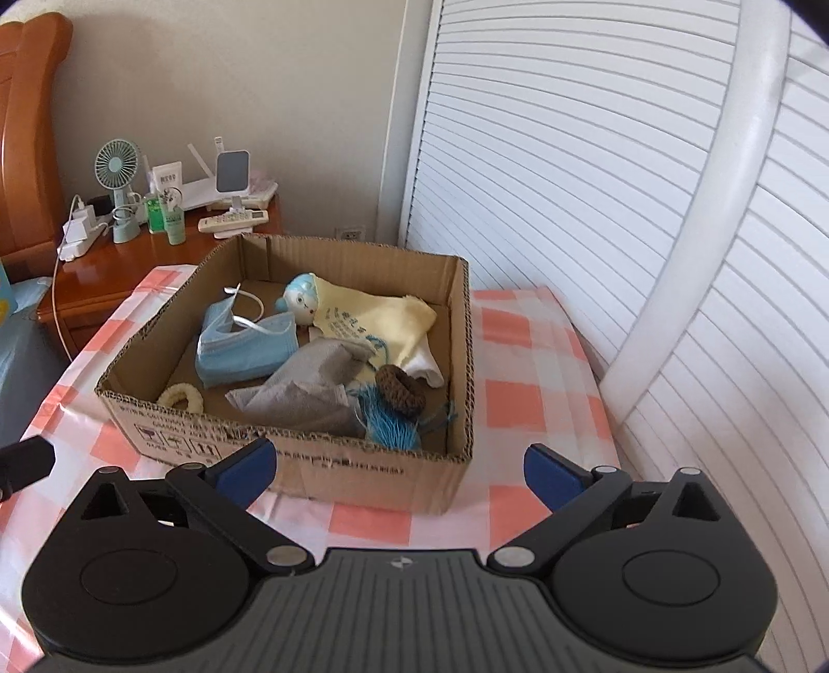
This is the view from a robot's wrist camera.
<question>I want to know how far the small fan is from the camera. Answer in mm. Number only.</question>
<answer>512</answer>
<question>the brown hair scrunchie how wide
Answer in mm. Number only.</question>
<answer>43</answer>
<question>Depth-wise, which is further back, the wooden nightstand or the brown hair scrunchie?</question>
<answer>wooden nightstand</answer>
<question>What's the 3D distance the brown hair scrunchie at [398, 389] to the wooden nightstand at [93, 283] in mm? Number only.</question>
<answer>591</answer>
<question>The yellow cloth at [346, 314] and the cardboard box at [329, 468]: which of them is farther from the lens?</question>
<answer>yellow cloth</answer>
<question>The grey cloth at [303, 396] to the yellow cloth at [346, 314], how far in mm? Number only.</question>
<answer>145</answer>
